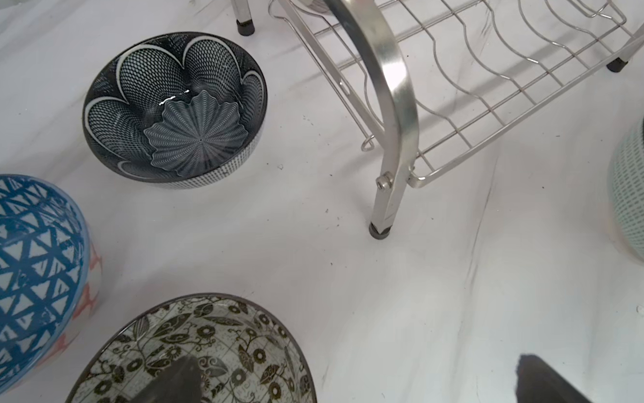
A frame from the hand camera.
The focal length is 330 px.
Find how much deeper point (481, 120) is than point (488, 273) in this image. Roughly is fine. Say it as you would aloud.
forty-nine millimetres
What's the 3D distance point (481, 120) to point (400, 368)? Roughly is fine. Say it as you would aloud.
two hundred ten millimetres
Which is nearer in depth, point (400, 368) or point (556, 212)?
point (400, 368)
